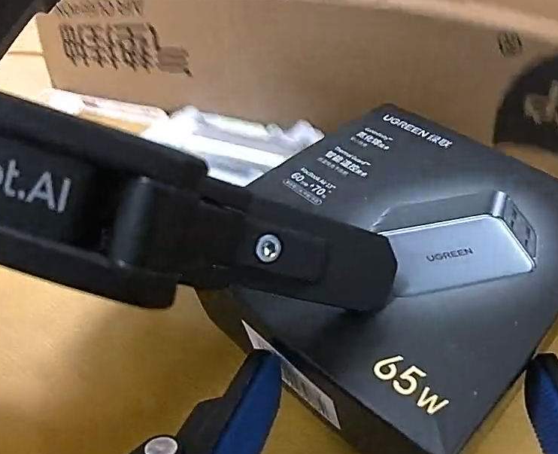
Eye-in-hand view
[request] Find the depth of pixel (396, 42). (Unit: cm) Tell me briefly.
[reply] I'd say 18.6 cm.
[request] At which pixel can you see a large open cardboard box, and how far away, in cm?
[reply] (398, 65), 19.3 cm
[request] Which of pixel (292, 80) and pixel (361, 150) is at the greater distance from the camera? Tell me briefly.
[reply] Pixel (292, 80) sits farther back.
